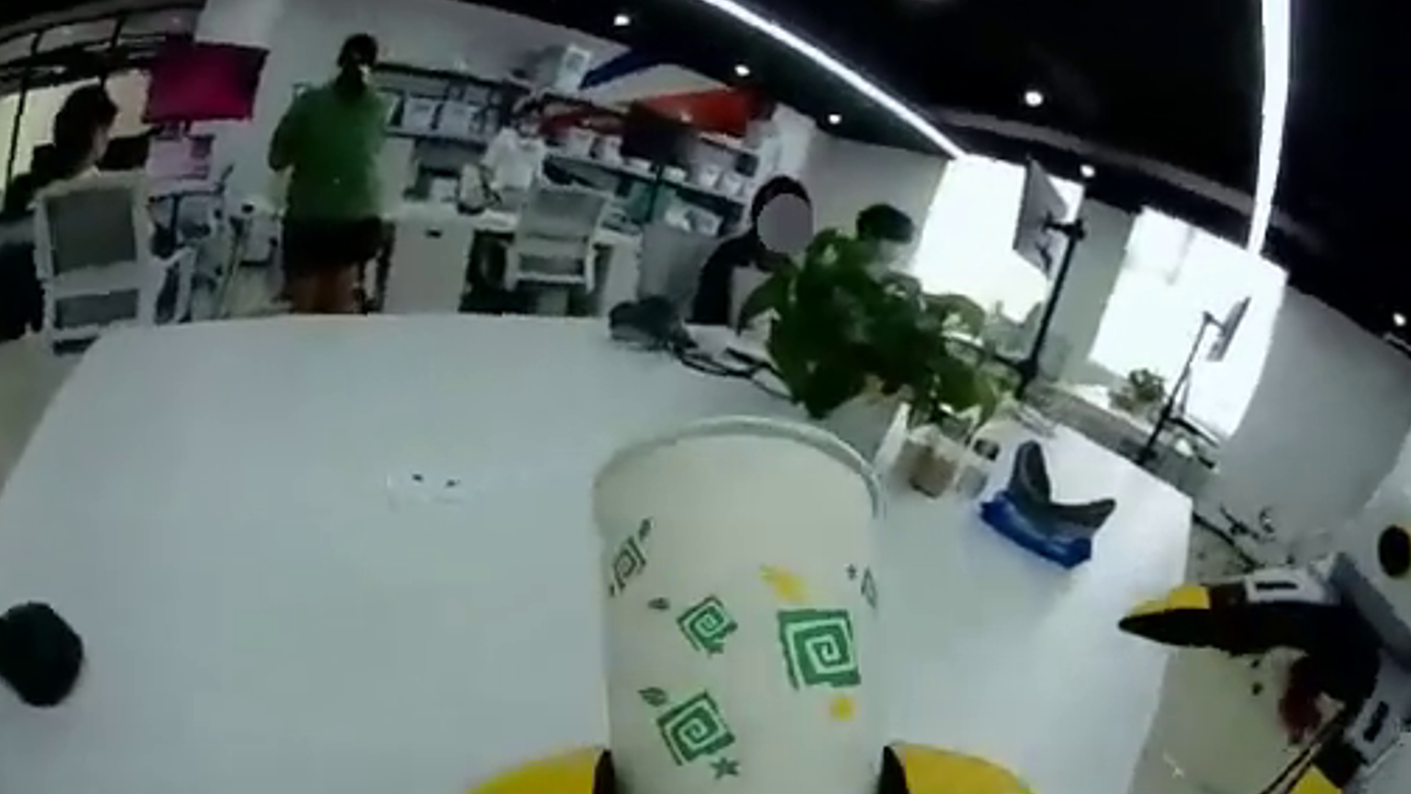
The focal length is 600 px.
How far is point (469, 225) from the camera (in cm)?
244.9
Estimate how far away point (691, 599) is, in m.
0.10
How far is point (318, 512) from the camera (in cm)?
40.6
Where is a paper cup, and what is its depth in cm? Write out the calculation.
Pixel: (736, 523)
Endpoints: (607, 637), (870, 630)
Span in the image = √((870 - 607)² + (637 - 630)²) = 263 px
Real span ≈ 4.8 cm
Distance = focal length × real span / span in the image = 600 × 4.8 / 263 = 11.0 cm
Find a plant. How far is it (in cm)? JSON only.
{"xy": [854, 326], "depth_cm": 73.1}
